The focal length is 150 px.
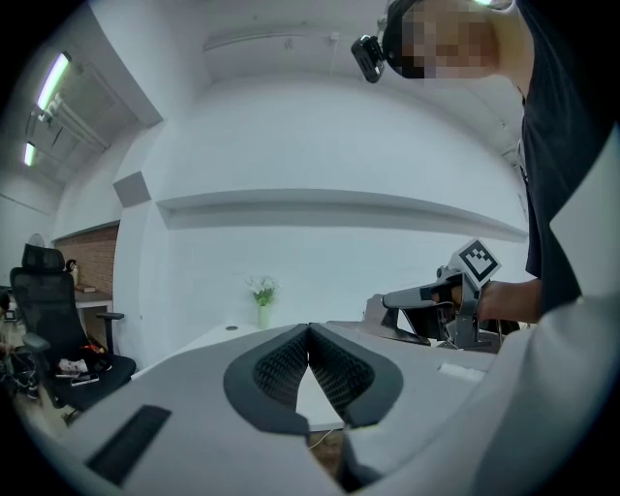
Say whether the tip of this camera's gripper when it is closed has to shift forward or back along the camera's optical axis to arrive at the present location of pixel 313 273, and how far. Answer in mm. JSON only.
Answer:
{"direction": "forward", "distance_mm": 739}

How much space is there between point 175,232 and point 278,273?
0.847m

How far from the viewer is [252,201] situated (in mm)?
876

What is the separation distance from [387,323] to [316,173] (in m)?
0.785

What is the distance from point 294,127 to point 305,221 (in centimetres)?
66.6

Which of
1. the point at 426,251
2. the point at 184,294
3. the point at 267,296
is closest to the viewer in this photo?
the point at 267,296

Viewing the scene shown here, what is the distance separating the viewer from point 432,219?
952 mm

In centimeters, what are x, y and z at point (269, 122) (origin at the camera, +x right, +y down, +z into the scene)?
(-28.8, -89.9, 83.3)

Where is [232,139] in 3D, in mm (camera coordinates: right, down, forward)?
(-533, -751, 804)

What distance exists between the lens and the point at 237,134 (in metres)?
0.814

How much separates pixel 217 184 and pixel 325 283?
0.878 meters

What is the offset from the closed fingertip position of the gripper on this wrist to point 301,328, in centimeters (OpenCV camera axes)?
(-1.4, 0.3, -1.4)

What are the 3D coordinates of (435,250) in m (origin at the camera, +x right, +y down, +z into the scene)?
(0.954, 0.015, 0.917)

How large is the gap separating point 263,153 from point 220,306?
0.986 m

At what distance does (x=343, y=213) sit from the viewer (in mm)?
916

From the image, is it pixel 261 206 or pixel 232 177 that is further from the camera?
pixel 261 206

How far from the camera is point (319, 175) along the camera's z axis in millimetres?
770

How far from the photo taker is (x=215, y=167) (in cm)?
76.6

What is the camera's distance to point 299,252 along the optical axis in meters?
0.865

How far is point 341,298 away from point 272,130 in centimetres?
119.1

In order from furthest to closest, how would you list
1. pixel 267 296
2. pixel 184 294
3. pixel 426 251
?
pixel 426 251 → pixel 184 294 → pixel 267 296

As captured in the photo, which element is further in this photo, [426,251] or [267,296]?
[426,251]

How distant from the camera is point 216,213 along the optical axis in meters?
0.886

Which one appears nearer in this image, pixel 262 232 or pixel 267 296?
pixel 267 296

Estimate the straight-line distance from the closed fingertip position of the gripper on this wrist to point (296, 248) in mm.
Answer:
764

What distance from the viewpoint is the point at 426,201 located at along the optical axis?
2.601 ft

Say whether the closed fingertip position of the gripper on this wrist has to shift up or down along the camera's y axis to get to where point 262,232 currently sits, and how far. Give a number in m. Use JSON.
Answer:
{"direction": "up", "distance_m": 0.155}
